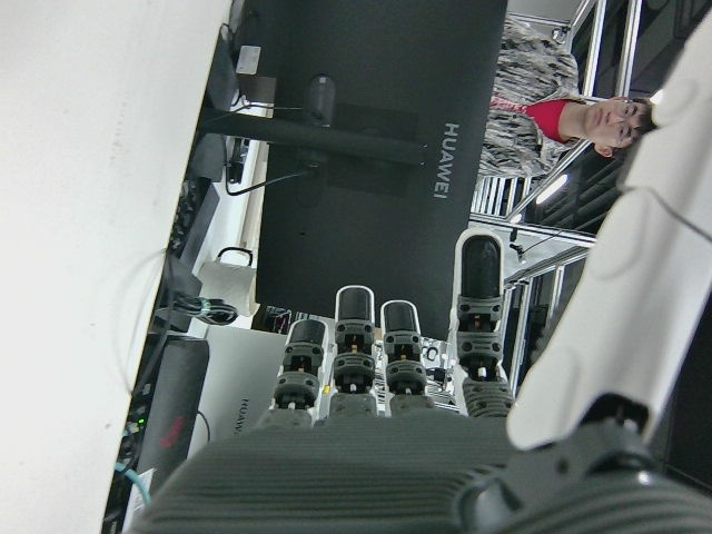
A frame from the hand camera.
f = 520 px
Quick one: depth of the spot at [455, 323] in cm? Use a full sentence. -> Seen from the camera, the spot at [455, 323] lies at a depth of 21.9cm.
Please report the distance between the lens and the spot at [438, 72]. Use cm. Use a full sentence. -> The estimated depth of the spot at [438, 72] from the camera is 72.7cm.
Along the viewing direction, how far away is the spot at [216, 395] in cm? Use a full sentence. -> The distance from the camera to the spot at [216, 395] is 89.8cm.
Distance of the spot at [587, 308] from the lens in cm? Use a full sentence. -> The estimated depth of the spot at [587, 308] from the camera is 8.7cm.
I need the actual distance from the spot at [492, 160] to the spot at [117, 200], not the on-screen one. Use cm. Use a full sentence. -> Measured in 3D, the distance from the spot at [492, 160] to the spot at [117, 200] is 145.5cm.
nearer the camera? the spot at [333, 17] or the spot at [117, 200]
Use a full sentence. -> Between the spot at [333, 17] and the spot at [117, 200], the one more in the foreground is the spot at [117, 200].
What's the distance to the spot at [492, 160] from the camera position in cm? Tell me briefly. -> The spot at [492, 160] lies at roughly 171.6cm from the camera.
